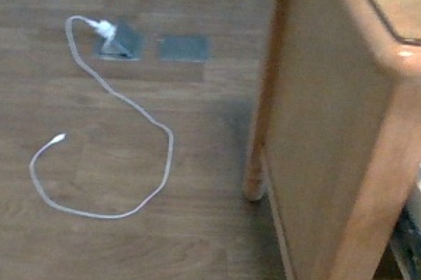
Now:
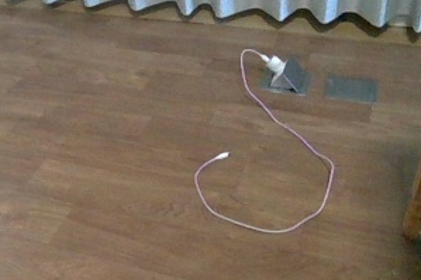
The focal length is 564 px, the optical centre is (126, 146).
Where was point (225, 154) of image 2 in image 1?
[61, 135]
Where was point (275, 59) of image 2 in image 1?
[104, 24]
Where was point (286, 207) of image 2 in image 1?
[129, 186]
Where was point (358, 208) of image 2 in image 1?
[199, 176]
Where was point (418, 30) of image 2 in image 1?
out of view
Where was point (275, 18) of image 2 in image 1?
out of view
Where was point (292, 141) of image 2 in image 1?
[129, 112]
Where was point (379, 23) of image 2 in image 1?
out of view
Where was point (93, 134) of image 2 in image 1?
out of view
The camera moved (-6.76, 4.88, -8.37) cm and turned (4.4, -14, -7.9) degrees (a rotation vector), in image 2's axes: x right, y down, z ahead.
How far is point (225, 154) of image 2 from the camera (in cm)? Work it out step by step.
Match in image 1: (61, 135)
Lens distortion: small
Corrected for the turn = (61, 135) rotated by (-4.4, 14, 7.9) degrees = (198, 179)
Parallax in x = 198 - 225 = -27 px
Pixels from centre = 198 - 126 = 72 px
Depth = (focal length * move right - pixels from centre * move ahead) / parallax = (564 * (-6.76) - 72 * (-8.37)) / (-27) = (-3812.64 - (-602.64)) / (-27) = -3210 / (-27) = 118.9 cm
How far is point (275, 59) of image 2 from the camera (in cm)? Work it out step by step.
Match in image 1: (104, 24)
Lens distortion: small
Corrected for the turn = (104, 24) rotated by (-4.4, 14, 7.9) degrees = (257, 74)
Parallax in x = 257 - 275 = -18 px
Pixels from centre = 257 - 126 = 131 px
Depth = (focal length * move right - pixels from centre * move ahead) / parallax = (564 * (-6.76) - 131 * (-8.37)) / (-18) = (-3812.64 - (-1096.47)) / (-18) = -2716.17 / (-18) = 150.9 cm
